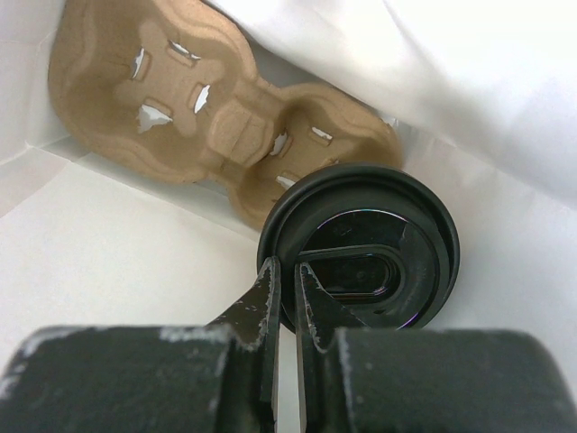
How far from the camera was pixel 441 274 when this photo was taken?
5.76 inches

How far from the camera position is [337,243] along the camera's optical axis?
0.144 m

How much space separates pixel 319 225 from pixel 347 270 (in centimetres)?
2.5

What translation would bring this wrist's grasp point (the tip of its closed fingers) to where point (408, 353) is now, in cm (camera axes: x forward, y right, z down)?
(-11.6, 1.3, -0.7)

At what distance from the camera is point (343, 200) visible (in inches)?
5.44

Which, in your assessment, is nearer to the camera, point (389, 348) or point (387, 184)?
point (389, 348)

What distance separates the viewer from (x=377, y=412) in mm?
31

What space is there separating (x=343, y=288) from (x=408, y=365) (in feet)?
0.392

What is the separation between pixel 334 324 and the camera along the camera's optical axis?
8.1cm

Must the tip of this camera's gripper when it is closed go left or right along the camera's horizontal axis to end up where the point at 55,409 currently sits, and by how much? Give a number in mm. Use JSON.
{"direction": "left", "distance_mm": 18}

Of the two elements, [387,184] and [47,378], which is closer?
[47,378]

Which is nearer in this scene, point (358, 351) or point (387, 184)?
point (358, 351)

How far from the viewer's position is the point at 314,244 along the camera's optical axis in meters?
0.144

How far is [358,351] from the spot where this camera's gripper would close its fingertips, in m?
0.115

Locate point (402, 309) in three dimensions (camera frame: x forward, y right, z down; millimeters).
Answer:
(150, 47, 38)

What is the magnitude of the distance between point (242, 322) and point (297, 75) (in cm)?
20.6

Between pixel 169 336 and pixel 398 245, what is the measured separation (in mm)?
122

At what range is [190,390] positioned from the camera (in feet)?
0.109

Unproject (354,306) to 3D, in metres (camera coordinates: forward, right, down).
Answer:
(0.148, 0.026, 0.036)

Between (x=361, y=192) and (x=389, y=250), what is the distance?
0.026 meters

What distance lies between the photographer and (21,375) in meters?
0.032

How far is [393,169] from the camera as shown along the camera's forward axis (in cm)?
14.5

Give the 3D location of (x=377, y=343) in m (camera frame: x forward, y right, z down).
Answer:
(0.034, 0.008, 0.012)

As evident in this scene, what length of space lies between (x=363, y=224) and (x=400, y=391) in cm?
11.4
